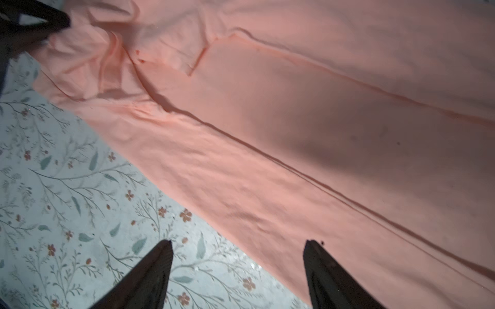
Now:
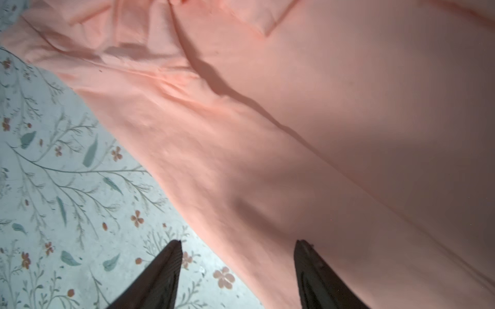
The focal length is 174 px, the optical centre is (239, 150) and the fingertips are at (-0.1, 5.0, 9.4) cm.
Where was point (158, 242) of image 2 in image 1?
[144, 206]
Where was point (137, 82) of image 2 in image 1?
[117, 111]
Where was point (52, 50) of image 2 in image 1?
[63, 96]
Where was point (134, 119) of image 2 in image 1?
[119, 135]
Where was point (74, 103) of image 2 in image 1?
[79, 130]
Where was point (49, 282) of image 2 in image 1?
[71, 259]
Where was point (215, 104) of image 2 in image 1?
[168, 118]
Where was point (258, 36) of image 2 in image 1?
[185, 76]
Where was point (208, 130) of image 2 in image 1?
[167, 133]
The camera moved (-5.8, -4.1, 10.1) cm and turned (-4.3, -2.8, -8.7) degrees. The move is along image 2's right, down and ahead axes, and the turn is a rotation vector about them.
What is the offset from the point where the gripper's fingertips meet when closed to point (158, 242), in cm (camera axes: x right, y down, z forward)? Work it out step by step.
Match in image 1: (144, 206)
Lens distortion: small
With the camera's turn undone = (144, 206) rotated by (4.3, 2.8, 8.7) degrees = (150, 177)
Shift in y = 177 − 242 = -65 px
Pixels from centre = 177 − 150 = 27 px
Depth = (focal length × move down − pixels from centre × move ahead) ÷ shift = (174 × (-4.1) − 27 × 10.1) ÷ (-65) = (-713.4 − 272.7) ÷ (-65) = -986.1 ÷ (-65) = 15.2 cm
Right of the camera ≈ -7.0 cm
Down from the camera ≈ 7.5 cm
From the fingertips = (right, down, depth) − fingertips = (-7.0, 7.5, 15.2) − (-0.1, 5.0, 9.4) = (-6.9, 2.5, 5.8) cm
If I closed now, would that point be between the fingertips? no
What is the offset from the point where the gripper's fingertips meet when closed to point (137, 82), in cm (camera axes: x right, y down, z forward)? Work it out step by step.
Match in image 1: (117, 111)
Lens distortion: small
With the camera's turn undone = (117, 111) rotated by (4.3, 2.8, 8.7) degrees = (135, 81)
Shift in x = 135 − 137 = -2 px, too small to triangulate
Depth by eye ≈ 14.5 cm
Right of the camera ≈ -8.5 cm
Down from the camera ≈ -5.4 cm
From the fingertips = (right, down, depth) − fingertips = (-8.5, -5.4, 14.5) − (-0.1, 5.0, 9.4) = (-8.4, -10.4, 5.1) cm
If I closed now, would that point be between the fingertips? no
